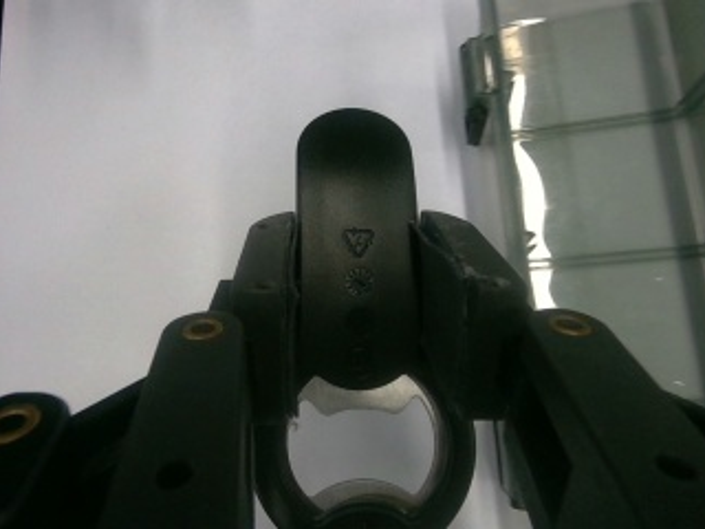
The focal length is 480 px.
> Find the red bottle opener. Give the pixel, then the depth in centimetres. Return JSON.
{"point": null, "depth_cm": null}
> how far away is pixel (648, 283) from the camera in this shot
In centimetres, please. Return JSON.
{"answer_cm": 16.3}
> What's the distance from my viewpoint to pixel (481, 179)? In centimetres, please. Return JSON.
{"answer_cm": 17.9}
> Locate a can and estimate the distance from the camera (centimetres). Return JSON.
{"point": null, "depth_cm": null}
